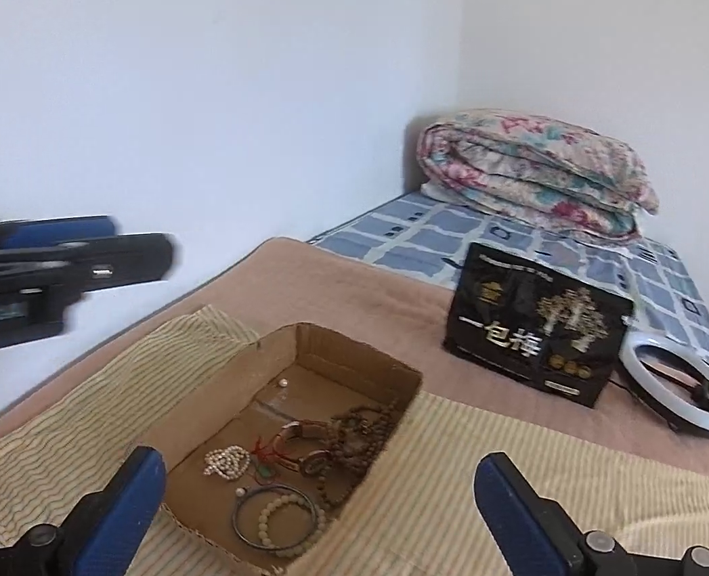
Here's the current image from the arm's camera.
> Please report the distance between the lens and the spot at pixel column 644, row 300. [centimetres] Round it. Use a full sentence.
The spot at pixel column 644, row 300 has a depth from the camera of 82 centimetres.
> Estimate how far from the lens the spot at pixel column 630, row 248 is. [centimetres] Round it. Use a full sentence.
Along the camera's viewing axis, the spot at pixel column 630, row 248 is 118 centimetres out.
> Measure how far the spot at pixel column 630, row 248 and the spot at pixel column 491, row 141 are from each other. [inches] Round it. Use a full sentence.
As the crow flies, the spot at pixel column 630, row 248 to the spot at pixel column 491, row 141 is 24 inches.
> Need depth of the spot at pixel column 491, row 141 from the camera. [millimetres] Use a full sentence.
From the viewpoint of this photo, the spot at pixel column 491, row 141 is 1114 millimetres away.
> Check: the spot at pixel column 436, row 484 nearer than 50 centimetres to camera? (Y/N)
Y
